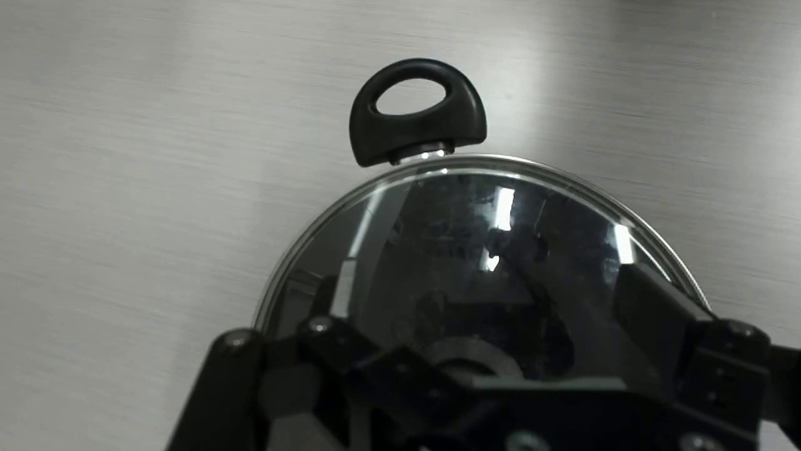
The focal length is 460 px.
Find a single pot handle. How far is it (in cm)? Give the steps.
Pixel: (415, 131)
Edges: (349, 122), (480, 97)
Size in the image = √((480 - 349)² + (122 - 97)²) = 133 px
Actual size ≈ 8.1 cm
Distance from the camera = focal length × actual size / size in the image = 460 × 8.1 / 133 = 28.0 cm
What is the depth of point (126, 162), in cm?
43.2
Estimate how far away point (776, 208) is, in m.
0.330
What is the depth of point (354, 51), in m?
0.408
